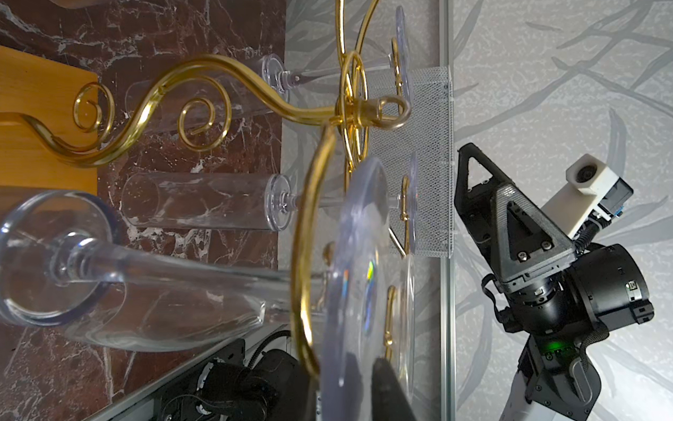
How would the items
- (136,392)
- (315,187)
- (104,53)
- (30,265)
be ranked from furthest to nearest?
(136,392)
(104,53)
(30,265)
(315,187)

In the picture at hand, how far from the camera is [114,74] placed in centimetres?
40.3

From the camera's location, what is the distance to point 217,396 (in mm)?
537

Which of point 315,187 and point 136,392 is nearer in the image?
point 315,187

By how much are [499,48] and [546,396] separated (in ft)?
2.074

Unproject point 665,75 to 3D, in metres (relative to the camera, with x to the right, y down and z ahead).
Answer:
(0.636, -0.244, 0.654)

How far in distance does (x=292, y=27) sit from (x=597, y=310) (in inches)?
32.72

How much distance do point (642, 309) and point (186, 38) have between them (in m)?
0.639

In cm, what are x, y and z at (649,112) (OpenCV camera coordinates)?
(60.8, -17.8, 66.4)

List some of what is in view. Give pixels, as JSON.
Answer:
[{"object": "gold wire", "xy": [305, 243]}]

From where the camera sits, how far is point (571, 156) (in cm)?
70.7

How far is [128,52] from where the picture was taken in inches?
16.34

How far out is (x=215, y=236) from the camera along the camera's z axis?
59.6 cm

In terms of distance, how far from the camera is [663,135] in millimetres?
659

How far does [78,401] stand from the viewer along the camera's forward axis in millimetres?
393

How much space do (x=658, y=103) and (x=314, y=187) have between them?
34.59 inches

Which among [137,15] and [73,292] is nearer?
[73,292]

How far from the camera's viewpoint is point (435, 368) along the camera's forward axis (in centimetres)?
78.7
